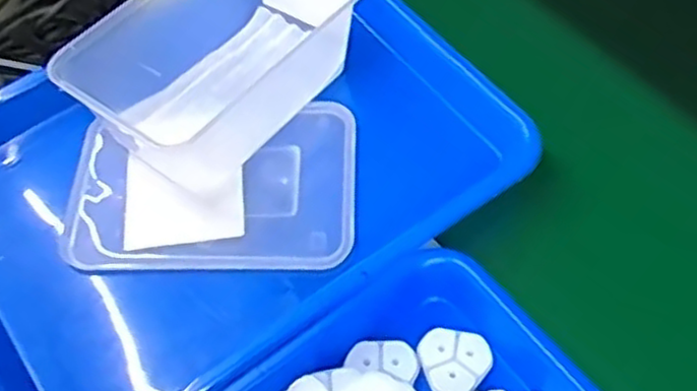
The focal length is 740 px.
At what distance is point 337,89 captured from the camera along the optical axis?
1.646 ft

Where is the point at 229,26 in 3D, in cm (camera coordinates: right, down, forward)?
(-8.1, -11.5, 50.8)

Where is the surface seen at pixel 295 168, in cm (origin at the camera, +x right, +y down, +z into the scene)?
(-3.2, -1.7, 44.9)

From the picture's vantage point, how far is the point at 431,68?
483 mm

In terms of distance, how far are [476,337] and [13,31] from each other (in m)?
0.343

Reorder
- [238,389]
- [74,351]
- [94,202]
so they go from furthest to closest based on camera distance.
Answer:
1. [94,202]
2. [74,351]
3. [238,389]

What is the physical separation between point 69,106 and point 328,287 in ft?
0.735

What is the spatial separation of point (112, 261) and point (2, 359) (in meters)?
0.083

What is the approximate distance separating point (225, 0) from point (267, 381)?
26.0 centimetres

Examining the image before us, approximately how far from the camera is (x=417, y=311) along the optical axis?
15.64 inches

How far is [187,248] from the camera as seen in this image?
424 mm

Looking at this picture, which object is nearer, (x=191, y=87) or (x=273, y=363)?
(x=273, y=363)

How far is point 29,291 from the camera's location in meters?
0.427

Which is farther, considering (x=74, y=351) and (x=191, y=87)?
(x=191, y=87)

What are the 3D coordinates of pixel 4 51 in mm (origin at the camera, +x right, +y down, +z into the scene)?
(-220, -92, 479)

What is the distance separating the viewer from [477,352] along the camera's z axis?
1.255ft

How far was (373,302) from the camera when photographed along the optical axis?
385 millimetres

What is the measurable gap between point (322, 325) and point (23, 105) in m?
0.250

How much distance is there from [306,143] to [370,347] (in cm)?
13.9

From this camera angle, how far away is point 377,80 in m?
0.500

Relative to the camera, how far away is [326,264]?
1.375ft

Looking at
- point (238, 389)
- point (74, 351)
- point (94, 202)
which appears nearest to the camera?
point (238, 389)
